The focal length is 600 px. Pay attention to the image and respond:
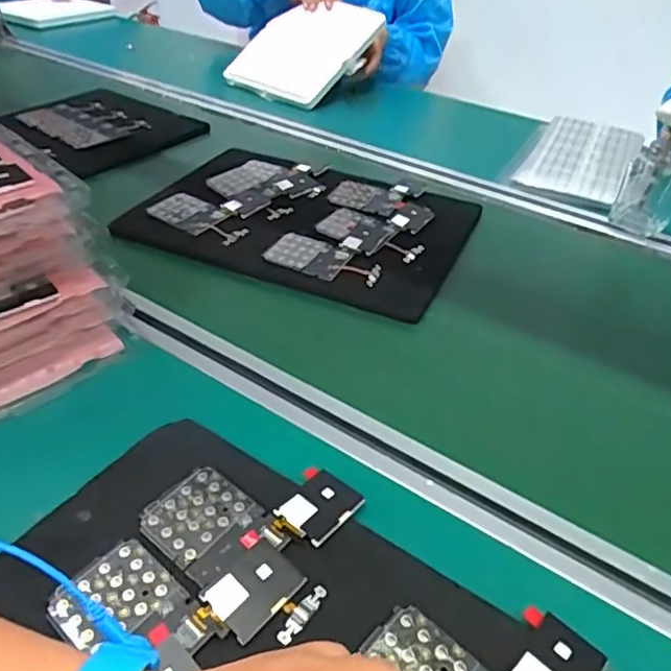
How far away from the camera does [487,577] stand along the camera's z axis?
1.119ft

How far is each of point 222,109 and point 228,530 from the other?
80.4cm

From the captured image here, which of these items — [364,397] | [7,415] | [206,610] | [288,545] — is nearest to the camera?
[206,610]

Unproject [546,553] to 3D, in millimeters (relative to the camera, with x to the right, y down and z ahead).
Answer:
(129, 134, 366)

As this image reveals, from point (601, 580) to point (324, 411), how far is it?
0.692 feet

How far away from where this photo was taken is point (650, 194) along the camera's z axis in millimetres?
686

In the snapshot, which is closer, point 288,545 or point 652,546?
point 288,545

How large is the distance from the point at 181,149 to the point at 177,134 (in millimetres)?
66

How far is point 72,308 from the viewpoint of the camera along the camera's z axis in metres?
0.462

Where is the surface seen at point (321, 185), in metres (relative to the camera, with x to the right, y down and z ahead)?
(-0.017, -0.189, 0.750)

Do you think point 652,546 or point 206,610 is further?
point 652,546

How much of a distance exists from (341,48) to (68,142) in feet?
2.051

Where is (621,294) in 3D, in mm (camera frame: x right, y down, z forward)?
(312, -44, 651)

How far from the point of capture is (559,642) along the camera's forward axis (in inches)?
12.14

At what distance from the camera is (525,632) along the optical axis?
0.312m

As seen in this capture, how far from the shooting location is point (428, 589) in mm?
331

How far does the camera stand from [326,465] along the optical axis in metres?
0.397

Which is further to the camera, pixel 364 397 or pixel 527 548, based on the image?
pixel 364 397

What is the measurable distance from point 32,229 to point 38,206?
0.017m

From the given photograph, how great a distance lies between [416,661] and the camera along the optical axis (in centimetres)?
29.9

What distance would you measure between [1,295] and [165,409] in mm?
143

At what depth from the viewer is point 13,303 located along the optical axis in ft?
1.447

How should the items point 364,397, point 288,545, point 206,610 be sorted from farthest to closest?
1. point 364,397
2. point 288,545
3. point 206,610
